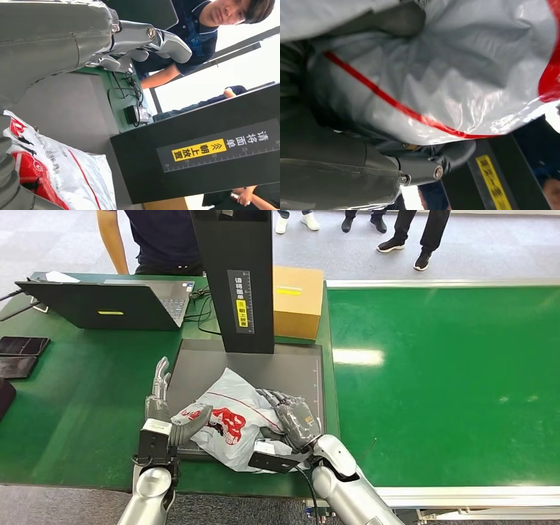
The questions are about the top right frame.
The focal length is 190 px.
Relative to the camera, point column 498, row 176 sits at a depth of 299 millimetres.
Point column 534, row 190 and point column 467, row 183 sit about 102 millimetres from each other.
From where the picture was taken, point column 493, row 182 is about 298 millimetres away.
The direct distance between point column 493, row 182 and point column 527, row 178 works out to 54 millimetres.
